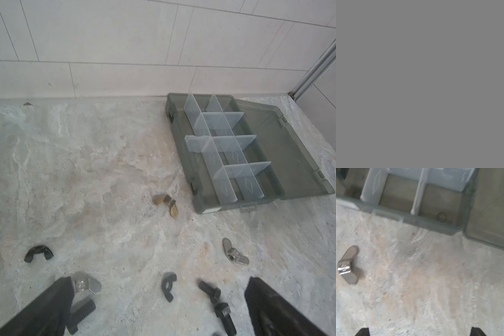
In this image, the depth of the stone-patterned tabletop at (445, 290) is roughly 9.2 inches.
As the crow flies, the silver wing nut at (348, 266) to the spot at pixel (388, 171) is 5.9 inches.
The spot at pixel (387, 177) has a depth from the camera of 9.9 inches.
